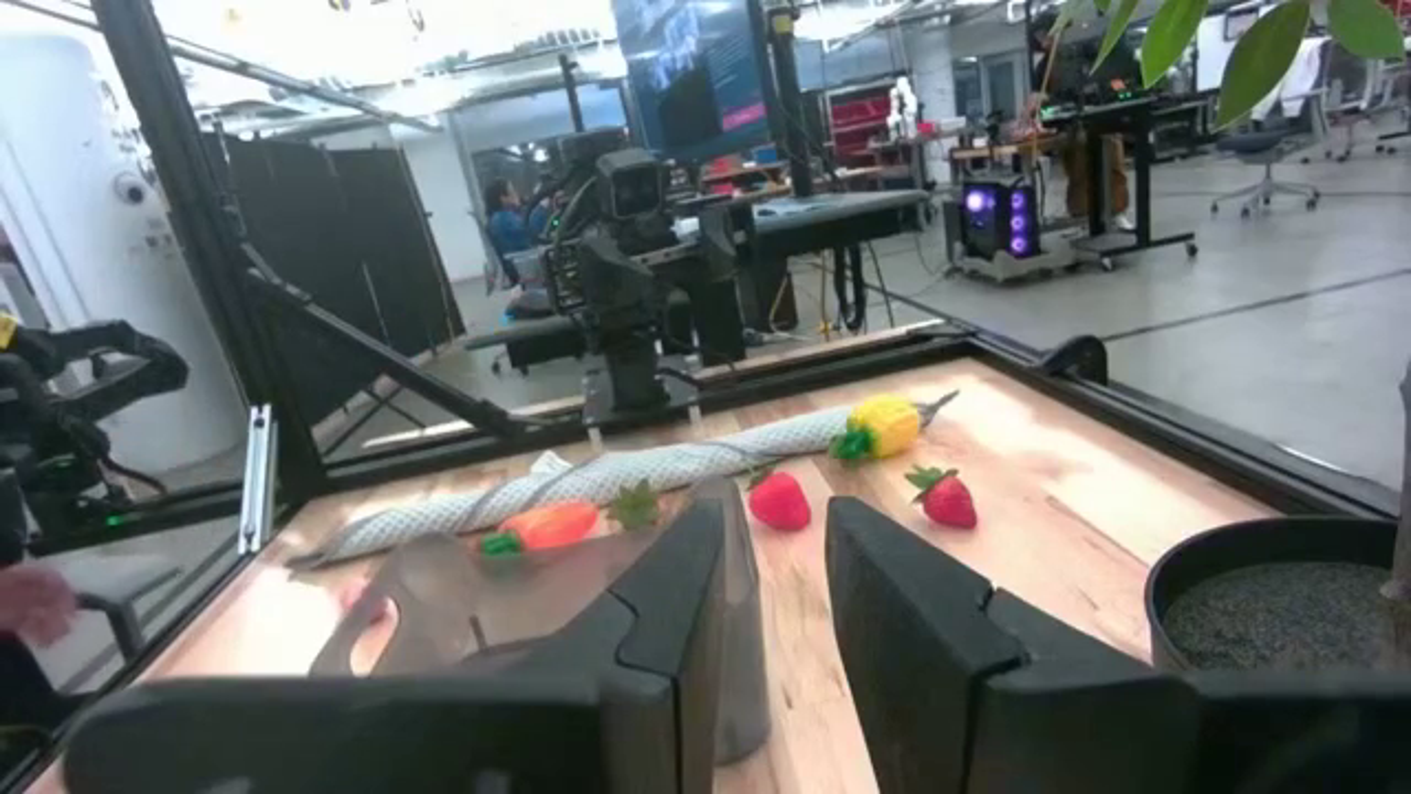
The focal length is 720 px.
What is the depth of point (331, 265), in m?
4.420
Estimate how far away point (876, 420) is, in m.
0.570
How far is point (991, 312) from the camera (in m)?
4.067
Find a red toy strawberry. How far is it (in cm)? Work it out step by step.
Location: (942, 497)
Opposite edges: (923, 468), (964, 528)
Apparent size = √((964 − 923)² + (528 − 468)²) = 73 px
Physical size ≈ 4.7 cm
Distance from the camera = focal length × physical size ÷ apparent size = 720 × 4.7 ÷ 73 = 46.4 cm
